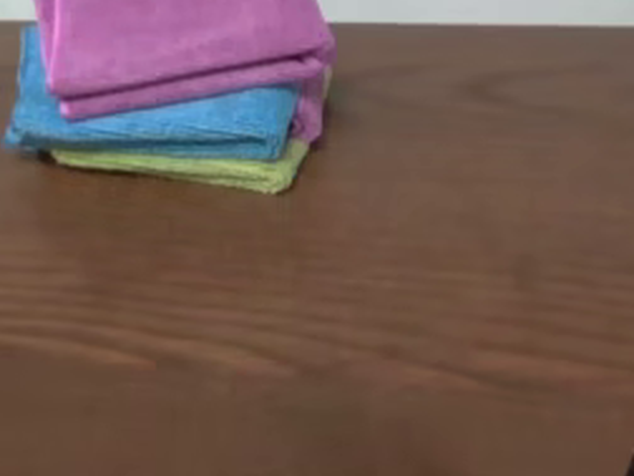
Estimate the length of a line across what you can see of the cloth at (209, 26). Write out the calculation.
Real size ≈ 15.1 cm
Opposite edges: (40, 11), (330, 38)
Apparent size = √((330 - 40)² + (38 - 11)²) = 291 px
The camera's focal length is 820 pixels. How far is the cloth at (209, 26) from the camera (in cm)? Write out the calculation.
Distance = focal length · real size / apparent size = 820 · 15.1 / 291 = 42.5 cm
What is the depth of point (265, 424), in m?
0.305
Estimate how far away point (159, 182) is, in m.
0.450
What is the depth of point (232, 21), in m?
0.414
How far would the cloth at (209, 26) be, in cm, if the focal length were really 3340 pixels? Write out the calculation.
Distance = focal length · real size / apparent size = 3340 · 15.1 / 291 = 173.3 cm
